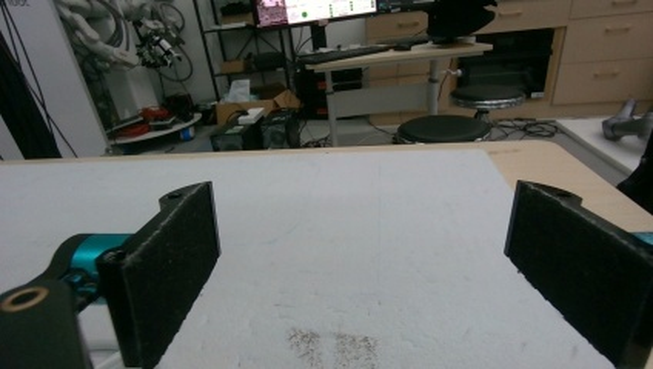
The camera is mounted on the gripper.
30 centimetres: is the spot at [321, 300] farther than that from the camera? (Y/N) N.
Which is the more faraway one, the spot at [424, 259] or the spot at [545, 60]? The spot at [545, 60].
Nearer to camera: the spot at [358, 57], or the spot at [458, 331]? The spot at [458, 331].
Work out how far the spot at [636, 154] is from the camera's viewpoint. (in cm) 166.3 centimetres.
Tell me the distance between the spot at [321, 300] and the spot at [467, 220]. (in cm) 14.2 centimetres.
